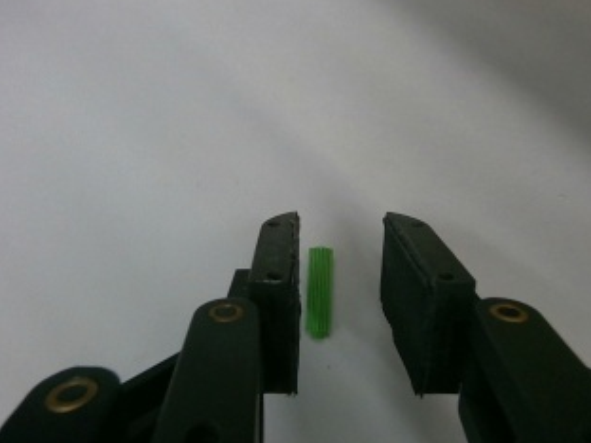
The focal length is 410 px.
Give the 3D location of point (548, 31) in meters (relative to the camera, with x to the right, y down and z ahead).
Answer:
(0.087, -0.066, 0.139)

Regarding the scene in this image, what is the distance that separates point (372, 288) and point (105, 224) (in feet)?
0.279

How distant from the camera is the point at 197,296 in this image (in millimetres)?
122

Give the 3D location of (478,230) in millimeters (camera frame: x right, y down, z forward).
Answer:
(55, 3, 121)

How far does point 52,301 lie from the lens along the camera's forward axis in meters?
0.124

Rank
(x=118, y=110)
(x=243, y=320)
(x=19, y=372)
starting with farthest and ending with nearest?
(x=118, y=110) > (x=19, y=372) > (x=243, y=320)

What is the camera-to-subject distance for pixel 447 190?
125 millimetres

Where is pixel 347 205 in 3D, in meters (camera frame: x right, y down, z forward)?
(0.016, -0.005, 0.126)

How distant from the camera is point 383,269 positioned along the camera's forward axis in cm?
11.2

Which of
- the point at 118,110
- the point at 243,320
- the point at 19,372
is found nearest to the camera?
the point at 243,320

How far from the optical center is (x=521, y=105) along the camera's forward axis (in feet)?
0.431

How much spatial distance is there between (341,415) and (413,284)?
0.168 ft

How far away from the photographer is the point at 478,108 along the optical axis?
132mm

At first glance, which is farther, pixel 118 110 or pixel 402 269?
pixel 118 110

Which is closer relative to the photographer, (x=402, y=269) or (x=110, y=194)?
(x=402, y=269)

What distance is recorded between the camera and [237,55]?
0.145 m

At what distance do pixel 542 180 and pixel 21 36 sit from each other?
0.621ft

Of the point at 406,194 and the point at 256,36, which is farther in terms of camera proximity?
the point at 256,36

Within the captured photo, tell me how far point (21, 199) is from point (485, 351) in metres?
0.141

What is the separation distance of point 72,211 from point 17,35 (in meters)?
0.077

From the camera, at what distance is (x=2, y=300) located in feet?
0.411

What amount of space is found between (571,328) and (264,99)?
0.380 ft

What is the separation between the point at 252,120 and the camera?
0.450 ft
